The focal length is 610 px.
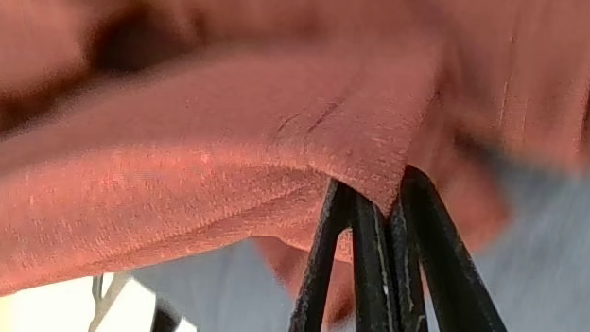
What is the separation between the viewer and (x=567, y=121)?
0.563ft

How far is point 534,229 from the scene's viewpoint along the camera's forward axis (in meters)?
0.189

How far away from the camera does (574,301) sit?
0.621 ft

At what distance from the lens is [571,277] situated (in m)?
0.188

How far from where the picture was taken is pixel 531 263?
193mm

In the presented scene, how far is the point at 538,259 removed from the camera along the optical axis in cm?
19.1
